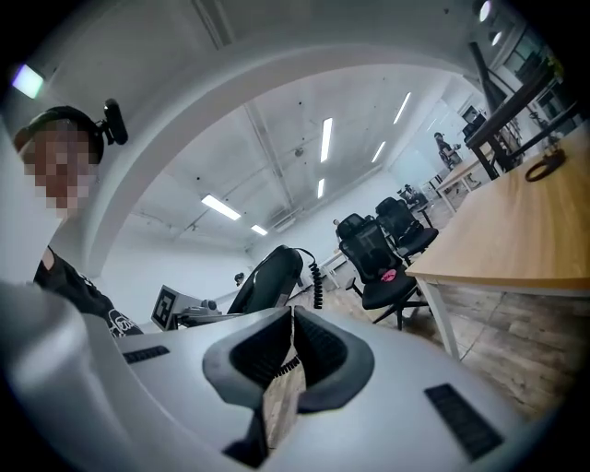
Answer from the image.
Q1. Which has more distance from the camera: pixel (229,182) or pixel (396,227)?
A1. pixel (229,182)

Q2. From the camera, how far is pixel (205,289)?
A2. 2.73 m

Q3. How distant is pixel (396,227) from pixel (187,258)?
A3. 4.17 m

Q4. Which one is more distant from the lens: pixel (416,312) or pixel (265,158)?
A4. pixel (265,158)

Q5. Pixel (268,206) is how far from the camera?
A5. 4.75 m

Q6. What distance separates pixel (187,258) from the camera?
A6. 2.79 m

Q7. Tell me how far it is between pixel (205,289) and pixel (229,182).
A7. 2.48 m

